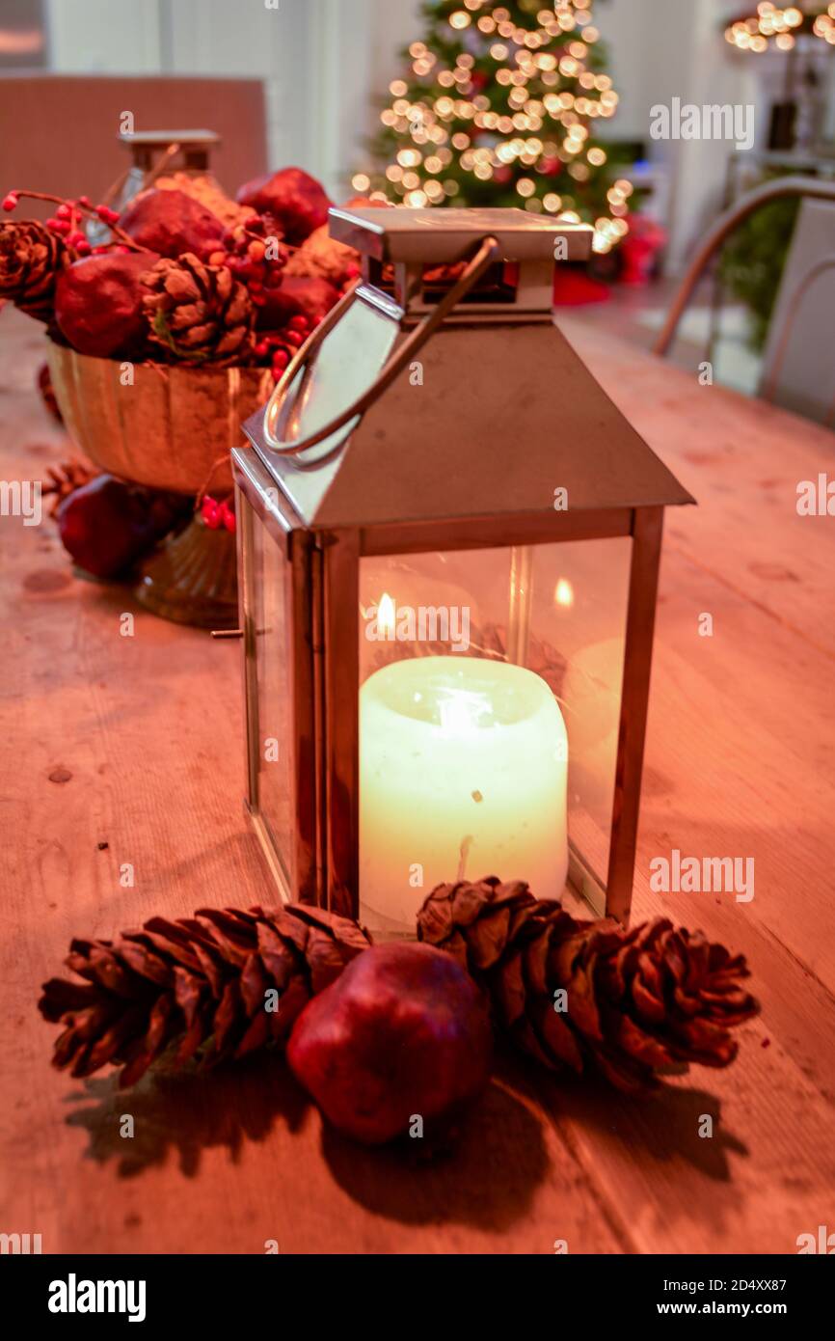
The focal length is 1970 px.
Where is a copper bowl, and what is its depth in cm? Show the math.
Location: (167, 457)
Edges: (134, 364), (223, 626)
Apparent size = √((223 - 134)² + (626 - 364)²) = 277 px
True size ≈ 13.0 cm
Distance = focal length · true size / apparent size = 1970 · 13.0 / 277 = 92.5 cm
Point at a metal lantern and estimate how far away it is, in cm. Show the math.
Location: (446, 580)
Edges: (409, 928), (452, 209)
Apparent size = √((452 - 409)² + (928 - 209)²) = 720 px
True size ≈ 23.8 cm
Distance = focal length · true size / apparent size = 1970 · 23.8 / 720 = 65.1 cm
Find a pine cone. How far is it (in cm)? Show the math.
Location: (598, 976)
Edges: (418, 917), (735, 1044)
Apparent size = √((735 - 418)² + (1044 - 917)²) = 341 px
True size ≈ 10.6 cm
Distance = focal length · true size / apparent size = 1970 · 10.6 / 341 = 61.2 cm
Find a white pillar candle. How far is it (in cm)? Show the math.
Location: (456, 783)
Edges: (413, 928), (485, 660)
Apparent size = √((485 - 413)² + (928 - 660)²) = 278 px
True size ≈ 9.4 cm
Distance = focal length · true size / apparent size = 1970 · 9.4 / 278 = 66.6 cm
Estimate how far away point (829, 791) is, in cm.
82.4
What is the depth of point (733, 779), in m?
0.839
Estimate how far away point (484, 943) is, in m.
0.623
